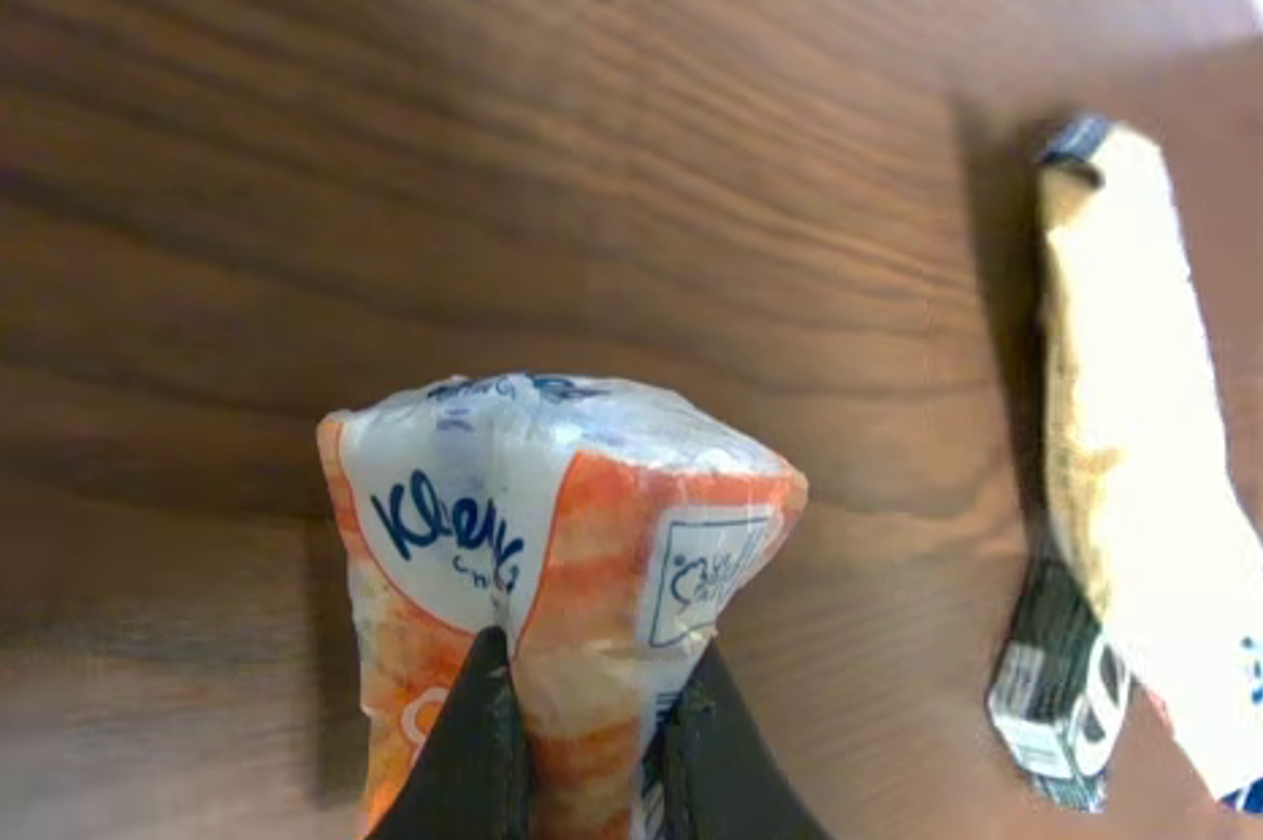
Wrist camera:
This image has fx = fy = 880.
Pulling the cream snack bag seen at (x=1155, y=529) toward the side edge of the photo it's farthest from: left or right?
left
With col = 1 - int(2 * x / width), which index would the dark green Zam-Buk packet seen at (x=1058, y=692) get, column 1 or column 0?
column 0
Bucketing x into two bins where bin 0 is the left half, which does the dark green Zam-Buk packet seen at (x=1058, y=692) fall in, column 1 or column 0?
column 1
